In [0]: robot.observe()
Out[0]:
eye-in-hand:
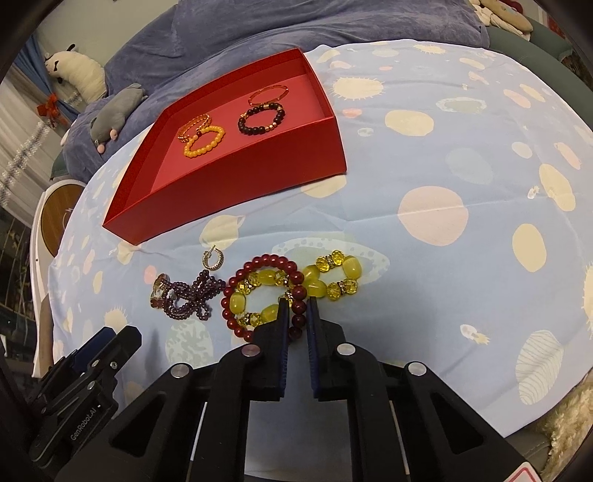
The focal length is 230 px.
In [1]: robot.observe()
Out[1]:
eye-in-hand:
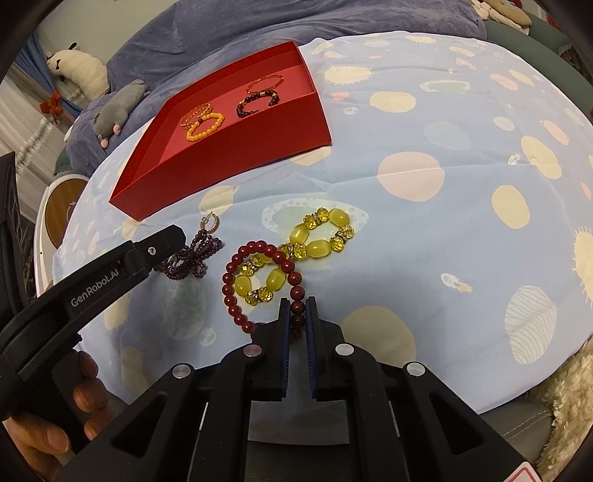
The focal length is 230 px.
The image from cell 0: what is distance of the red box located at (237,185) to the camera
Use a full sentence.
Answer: From where the picture was taken, the red box located at (237,185) is about 16.1 cm away.
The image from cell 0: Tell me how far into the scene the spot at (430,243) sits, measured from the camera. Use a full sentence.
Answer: Measured from the camera, the spot at (430,243) is 12.2 cm away.
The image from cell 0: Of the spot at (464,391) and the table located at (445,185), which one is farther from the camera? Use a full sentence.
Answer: Of the two, the table located at (445,185) and the spot at (464,391), the farther is the table located at (445,185).
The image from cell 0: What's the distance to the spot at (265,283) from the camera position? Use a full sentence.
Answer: Judging by eye, the spot at (265,283) is 14.3 cm from the camera.
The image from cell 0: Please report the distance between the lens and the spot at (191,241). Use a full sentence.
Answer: The spot at (191,241) has a depth from the camera of 18.3 cm.
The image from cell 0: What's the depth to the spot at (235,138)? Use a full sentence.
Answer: The spot at (235,138) appears at a camera distance of 23.5 cm.
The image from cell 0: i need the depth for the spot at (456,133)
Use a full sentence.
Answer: The spot at (456,133) lies at roughly 14.8 cm from the camera.
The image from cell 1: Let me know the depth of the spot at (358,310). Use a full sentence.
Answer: In camera coordinates, the spot at (358,310) has a depth of 11.8 cm.
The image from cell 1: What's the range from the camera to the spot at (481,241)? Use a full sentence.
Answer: The camera sees the spot at (481,241) at a depth of 10.6 cm.
